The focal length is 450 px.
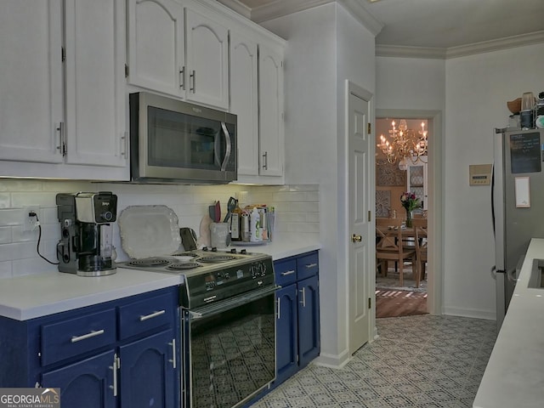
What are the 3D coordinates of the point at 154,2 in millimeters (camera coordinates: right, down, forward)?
(-607, -1036, 2303)

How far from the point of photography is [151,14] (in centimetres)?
230

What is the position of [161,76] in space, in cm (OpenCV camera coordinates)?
(-58, -67, 234)

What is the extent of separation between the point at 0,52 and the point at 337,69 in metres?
2.16

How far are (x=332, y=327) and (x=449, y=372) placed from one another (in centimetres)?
84

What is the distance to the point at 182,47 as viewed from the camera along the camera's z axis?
2484 mm

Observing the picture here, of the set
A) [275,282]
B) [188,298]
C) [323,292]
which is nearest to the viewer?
[188,298]

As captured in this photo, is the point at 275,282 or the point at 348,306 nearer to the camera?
the point at 275,282

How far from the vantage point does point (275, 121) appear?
3328 millimetres

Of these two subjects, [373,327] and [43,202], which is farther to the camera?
[373,327]

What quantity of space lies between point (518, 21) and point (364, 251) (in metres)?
2.35

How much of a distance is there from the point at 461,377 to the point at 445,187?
7.00 ft

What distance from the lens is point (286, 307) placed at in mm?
2891

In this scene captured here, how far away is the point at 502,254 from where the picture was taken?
3.17 m

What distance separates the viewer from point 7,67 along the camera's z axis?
1.69 meters

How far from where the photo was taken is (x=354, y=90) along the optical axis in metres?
3.39

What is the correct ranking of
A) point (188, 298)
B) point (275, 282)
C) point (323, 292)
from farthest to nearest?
point (323, 292) > point (275, 282) > point (188, 298)

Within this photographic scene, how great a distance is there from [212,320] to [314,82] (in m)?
1.93

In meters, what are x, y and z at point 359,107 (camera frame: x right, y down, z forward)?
(0.69, -0.76, 3.52)

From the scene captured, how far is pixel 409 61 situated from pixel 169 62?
2.89 m

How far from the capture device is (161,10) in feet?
7.70

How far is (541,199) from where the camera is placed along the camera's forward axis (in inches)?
119

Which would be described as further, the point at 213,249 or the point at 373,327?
the point at 373,327
